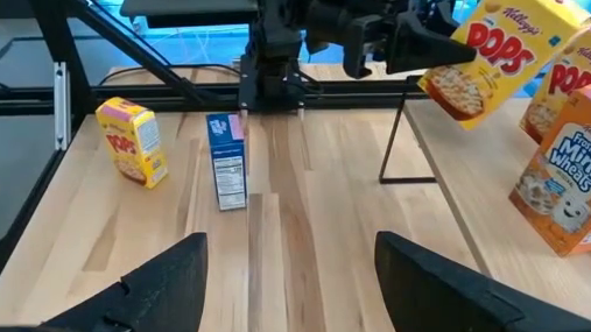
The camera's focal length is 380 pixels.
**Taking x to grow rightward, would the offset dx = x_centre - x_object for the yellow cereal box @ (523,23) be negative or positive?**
Negative

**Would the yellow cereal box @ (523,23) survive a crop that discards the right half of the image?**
No

